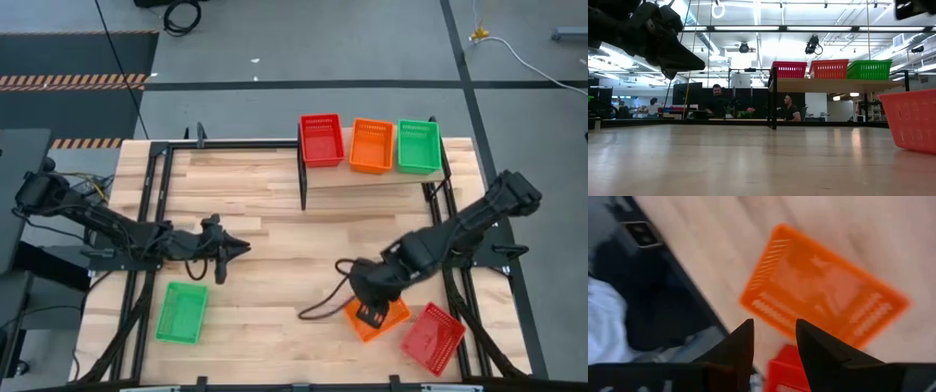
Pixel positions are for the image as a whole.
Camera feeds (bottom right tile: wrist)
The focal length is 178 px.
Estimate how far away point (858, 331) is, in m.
0.21
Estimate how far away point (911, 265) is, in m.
0.20
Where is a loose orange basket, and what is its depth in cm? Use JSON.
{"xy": [822, 289], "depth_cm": 24.1}
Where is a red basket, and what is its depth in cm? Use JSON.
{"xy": [784, 373], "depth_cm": 25.7}
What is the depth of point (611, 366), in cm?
3.4
